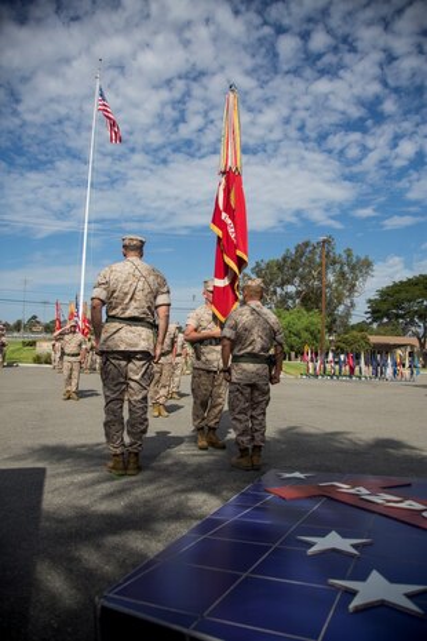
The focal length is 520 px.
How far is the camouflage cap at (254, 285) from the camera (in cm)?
530.9
